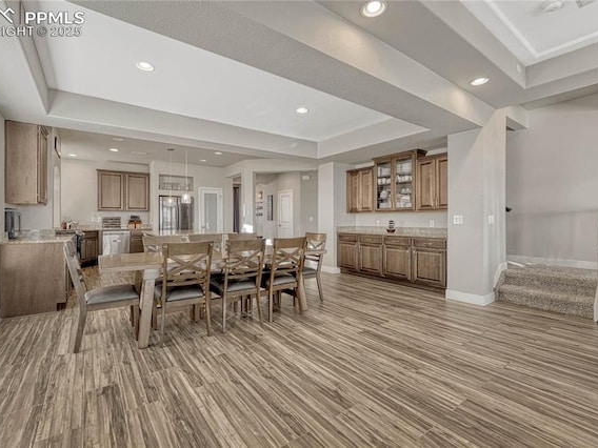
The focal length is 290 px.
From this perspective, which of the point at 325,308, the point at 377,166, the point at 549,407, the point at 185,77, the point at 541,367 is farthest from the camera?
the point at 377,166

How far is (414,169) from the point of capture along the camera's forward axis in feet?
18.1

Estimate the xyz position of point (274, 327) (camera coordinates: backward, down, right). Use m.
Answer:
(-3.25, 1.15, -0.28)

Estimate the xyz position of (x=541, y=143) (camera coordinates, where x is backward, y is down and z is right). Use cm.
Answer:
(-516, -137, 412)

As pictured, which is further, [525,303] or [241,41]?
[525,303]

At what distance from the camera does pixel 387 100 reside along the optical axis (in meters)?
3.15

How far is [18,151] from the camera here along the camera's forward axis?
11.8 feet

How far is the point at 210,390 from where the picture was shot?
2.05 m

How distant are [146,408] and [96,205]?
737 cm

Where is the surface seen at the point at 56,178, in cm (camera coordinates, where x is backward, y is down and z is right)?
(-534, -86, -454)

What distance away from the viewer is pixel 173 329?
10.3ft

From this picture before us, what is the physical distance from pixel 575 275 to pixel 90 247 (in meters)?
9.32

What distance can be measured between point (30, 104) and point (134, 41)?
63.3 inches

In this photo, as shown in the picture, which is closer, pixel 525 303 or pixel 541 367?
pixel 541 367

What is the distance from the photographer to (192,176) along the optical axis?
8.26 metres

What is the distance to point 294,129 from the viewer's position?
540 centimetres

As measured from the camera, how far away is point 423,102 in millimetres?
3152

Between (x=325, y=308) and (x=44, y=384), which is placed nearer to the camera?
(x=44, y=384)

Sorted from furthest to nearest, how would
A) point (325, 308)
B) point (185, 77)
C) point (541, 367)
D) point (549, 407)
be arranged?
point (325, 308)
point (185, 77)
point (541, 367)
point (549, 407)

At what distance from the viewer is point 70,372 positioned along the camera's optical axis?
2.24 meters

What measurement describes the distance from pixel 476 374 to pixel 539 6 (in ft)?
10.2

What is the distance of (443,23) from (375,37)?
523mm

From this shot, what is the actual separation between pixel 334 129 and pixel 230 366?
4.39 m
